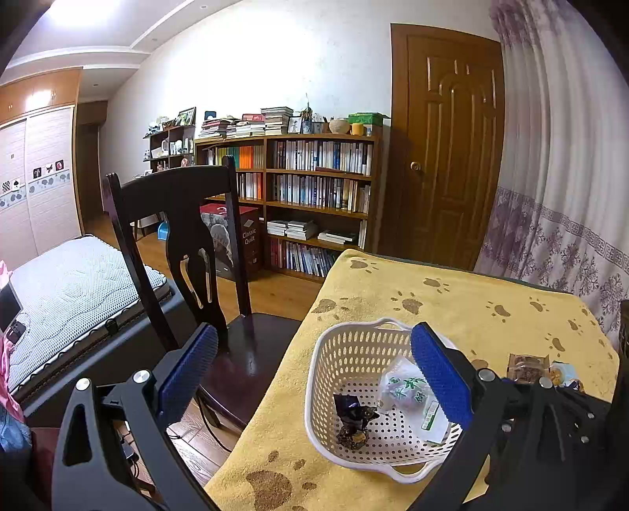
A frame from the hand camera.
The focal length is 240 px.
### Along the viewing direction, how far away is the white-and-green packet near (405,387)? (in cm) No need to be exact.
21 centimetres

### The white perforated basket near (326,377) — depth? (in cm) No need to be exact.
24 centimetres

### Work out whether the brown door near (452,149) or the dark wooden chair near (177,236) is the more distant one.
the brown door

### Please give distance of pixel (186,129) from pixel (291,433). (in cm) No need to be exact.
291 centimetres

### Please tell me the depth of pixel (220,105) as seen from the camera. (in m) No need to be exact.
1.89 metres

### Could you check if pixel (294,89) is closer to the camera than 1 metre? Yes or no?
no

